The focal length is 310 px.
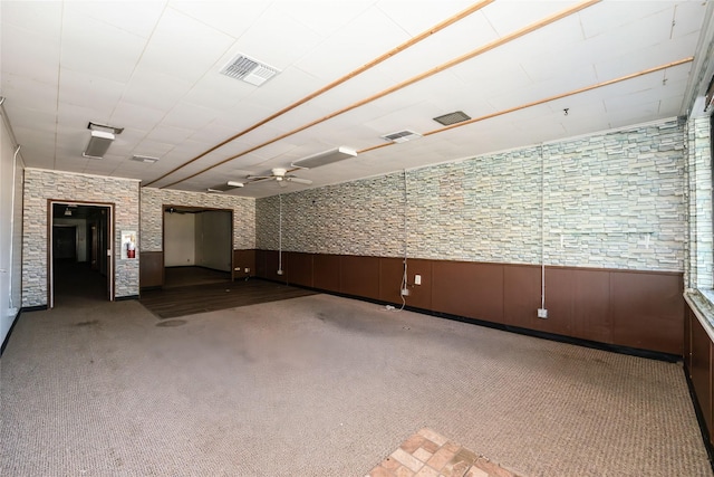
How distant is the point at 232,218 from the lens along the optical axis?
10.1 m

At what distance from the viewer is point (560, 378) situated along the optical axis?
126 inches

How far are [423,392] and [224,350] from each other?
2518 millimetres

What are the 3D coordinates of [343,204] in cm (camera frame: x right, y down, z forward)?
(-33, -80, 747)

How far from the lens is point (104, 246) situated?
10164 millimetres

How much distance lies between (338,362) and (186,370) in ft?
5.35

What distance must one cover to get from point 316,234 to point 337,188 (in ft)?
4.71

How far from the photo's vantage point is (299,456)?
2027 mm

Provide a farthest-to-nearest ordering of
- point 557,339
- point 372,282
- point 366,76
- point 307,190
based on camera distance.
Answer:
1. point 307,190
2. point 372,282
3. point 557,339
4. point 366,76

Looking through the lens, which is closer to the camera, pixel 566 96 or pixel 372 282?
pixel 566 96

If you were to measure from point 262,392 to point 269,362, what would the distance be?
71cm

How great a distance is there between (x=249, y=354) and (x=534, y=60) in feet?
13.5

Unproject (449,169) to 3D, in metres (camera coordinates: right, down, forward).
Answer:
(1.62, -1.22, 5.53)

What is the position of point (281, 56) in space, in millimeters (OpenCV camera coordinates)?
(-571, -1379, 2377)

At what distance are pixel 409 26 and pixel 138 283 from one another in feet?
26.4

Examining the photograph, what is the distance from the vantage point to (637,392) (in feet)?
9.47

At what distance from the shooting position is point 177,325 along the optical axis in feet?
16.6

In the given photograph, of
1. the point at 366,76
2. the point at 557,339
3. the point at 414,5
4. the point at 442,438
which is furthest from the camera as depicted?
the point at 557,339

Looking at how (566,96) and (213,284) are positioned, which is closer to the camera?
(566,96)

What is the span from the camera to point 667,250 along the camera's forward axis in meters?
3.63

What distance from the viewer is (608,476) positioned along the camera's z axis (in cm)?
187

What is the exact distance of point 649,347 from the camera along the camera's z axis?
12.2 feet

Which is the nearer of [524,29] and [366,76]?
[524,29]
